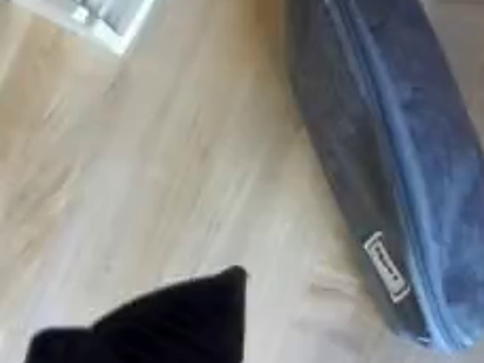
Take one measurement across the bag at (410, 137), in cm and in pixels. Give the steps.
Physical span: about 8.4 cm
Endpoints: (325, 170), (468, 115)
Span in the image = sqrt((468 - 325)^2 + (170 - 115)^2) = 153 px
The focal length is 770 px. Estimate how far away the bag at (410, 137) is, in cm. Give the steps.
Depth = focal length * physical span / span in the image = 770 * 8.4 / 153 = 42.3 cm
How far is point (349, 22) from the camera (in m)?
0.409
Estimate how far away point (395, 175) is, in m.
0.376
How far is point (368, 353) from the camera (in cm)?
46.0
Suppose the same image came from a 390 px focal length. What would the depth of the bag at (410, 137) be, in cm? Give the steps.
Depth = focal length * physical span / span in the image = 390 * 8.4 / 153 = 21.4 cm
